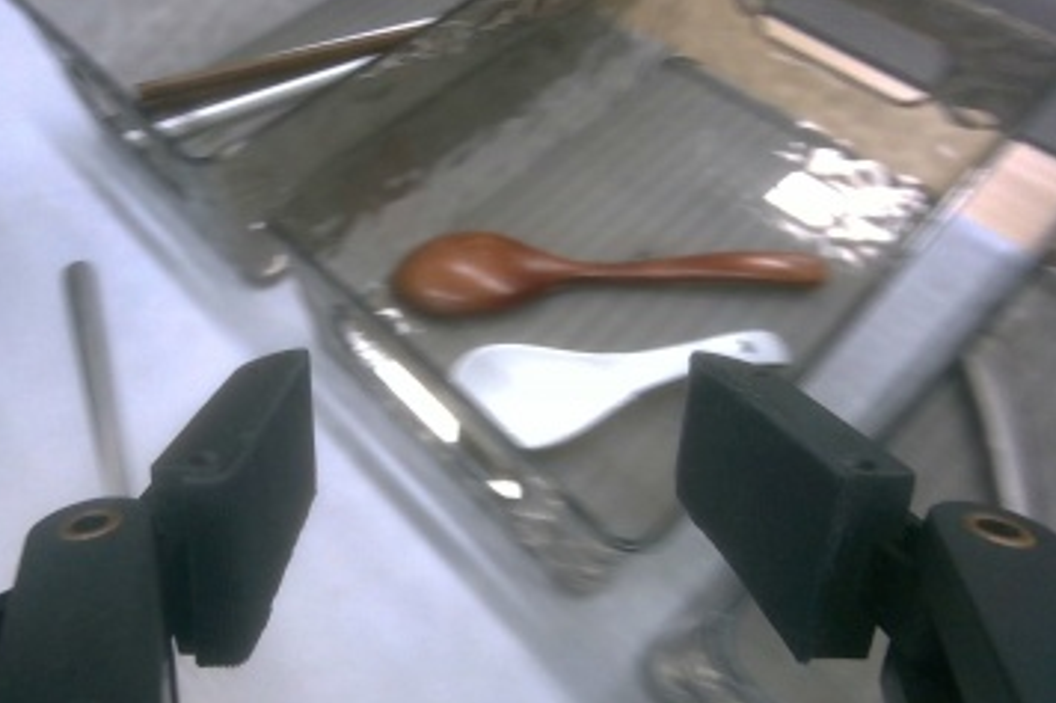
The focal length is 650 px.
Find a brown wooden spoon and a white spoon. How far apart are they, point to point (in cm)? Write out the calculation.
Brown wooden spoon: pixel (473, 271), depth: about 26.6 cm
White spoon: pixel (547, 390), depth: about 23.7 cm
Offset in the image plane: about 5.4 cm
Depth offset = 26.6 - 23.7 = 2.9 cm
Total distance = sqrt(offset in the image plane^2 + depth offset^2) = sqrt(5.4^2 + 2.9^2) = 6.1 cm
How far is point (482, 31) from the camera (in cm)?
27.3
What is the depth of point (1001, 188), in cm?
29.7
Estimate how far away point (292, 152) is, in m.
0.241
